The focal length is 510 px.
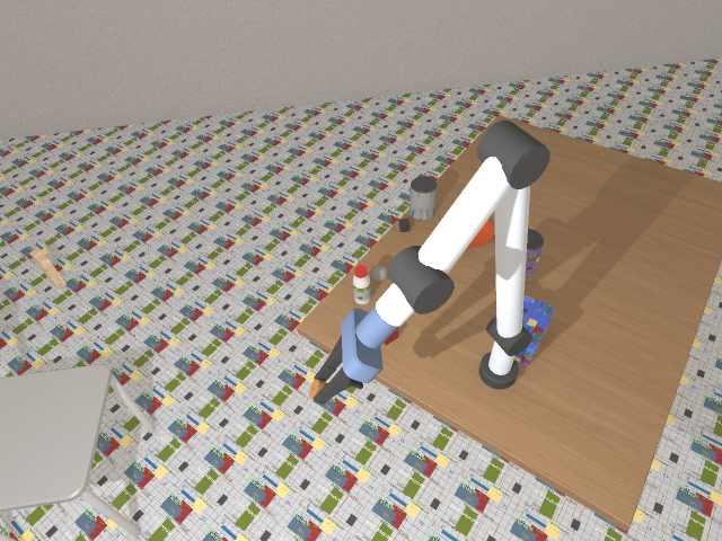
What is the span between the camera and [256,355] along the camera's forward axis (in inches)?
87.98

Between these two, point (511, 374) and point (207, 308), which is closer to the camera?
point (511, 374)

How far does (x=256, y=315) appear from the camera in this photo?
2386 mm

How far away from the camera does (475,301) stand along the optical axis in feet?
4.173

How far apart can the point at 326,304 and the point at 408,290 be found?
0.669 m

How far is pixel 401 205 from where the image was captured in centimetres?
285.8

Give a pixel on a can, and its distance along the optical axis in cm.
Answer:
(422, 197), 141.1 cm

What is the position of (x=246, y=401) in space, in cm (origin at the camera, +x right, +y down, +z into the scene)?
(-47.1, 54.0, 208.7)

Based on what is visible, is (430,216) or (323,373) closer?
(323,373)

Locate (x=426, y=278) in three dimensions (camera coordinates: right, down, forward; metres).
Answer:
(0.081, 0.010, 0.626)

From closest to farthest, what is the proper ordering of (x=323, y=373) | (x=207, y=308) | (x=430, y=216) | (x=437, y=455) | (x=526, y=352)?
(x=323, y=373), (x=526, y=352), (x=430, y=216), (x=437, y=455), (x=207, y=308)

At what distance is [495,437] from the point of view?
1035 millimetres

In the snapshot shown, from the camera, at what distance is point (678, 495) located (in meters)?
1.769

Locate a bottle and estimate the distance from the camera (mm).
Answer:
[361,285], 1227 mm

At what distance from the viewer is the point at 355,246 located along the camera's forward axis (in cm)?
265.9

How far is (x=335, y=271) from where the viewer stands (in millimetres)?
2549

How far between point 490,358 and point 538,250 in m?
0.326

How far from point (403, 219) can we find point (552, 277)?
430mm

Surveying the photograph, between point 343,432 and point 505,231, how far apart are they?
145.0cm
